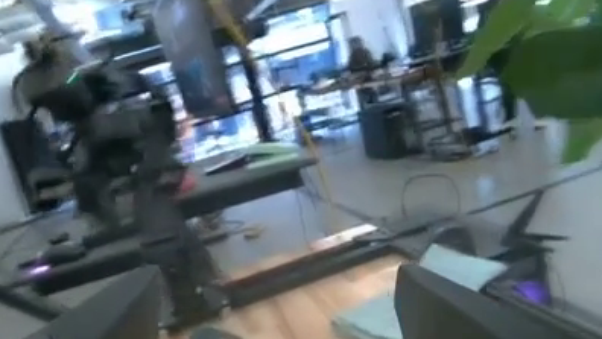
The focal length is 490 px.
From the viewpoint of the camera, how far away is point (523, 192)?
11.833ft

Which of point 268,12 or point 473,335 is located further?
point 268,12

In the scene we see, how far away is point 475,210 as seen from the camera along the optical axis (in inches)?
137.31

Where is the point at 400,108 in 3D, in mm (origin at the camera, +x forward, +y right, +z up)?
(5039, 953, 588)

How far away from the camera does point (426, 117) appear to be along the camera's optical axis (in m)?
5.04

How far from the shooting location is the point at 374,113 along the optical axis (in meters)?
5.07

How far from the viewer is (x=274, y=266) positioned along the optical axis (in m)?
0.93

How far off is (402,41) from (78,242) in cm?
447.9

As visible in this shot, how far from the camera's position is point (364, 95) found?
16.663ft

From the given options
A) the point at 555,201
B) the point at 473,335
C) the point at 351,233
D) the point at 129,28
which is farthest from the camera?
the point at 129,28

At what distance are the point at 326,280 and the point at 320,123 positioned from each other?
14.275ft

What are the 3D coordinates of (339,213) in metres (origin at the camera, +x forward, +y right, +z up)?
(3.933, 0.290, -0.351)

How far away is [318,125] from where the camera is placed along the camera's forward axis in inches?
201.85

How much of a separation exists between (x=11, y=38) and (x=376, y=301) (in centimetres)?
514.3

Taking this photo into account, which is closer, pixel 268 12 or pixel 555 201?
pixel 555 201

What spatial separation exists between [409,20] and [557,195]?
7.616 ft

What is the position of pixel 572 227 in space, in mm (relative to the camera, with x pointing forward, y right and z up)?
(2911, 1488, -327)

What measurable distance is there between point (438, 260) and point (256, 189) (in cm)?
50.9

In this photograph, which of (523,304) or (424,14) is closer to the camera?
(523,304)

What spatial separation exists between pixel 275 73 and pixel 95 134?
180.48 inches

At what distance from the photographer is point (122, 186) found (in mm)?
560

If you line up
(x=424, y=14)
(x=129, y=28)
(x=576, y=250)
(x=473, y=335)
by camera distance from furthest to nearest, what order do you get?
(x=424, y=14) → (x=129, y=28) → (x=576, y=250) → (x=473, y=335)

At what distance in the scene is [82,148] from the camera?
0.55 metres
